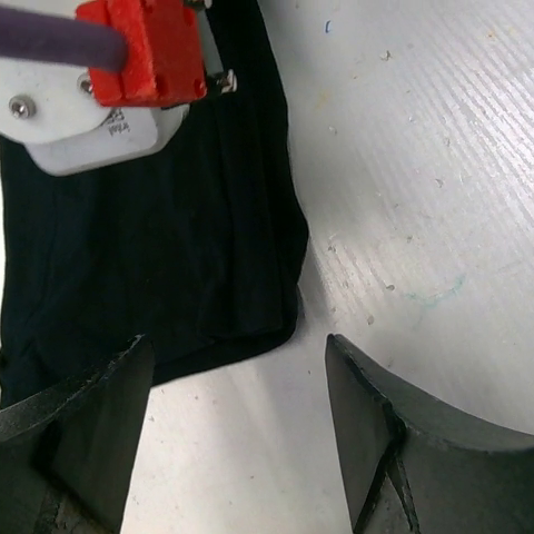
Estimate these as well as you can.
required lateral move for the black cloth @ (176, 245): left
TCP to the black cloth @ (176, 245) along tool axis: 6.6 centimeters
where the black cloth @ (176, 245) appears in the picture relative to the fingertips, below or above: above
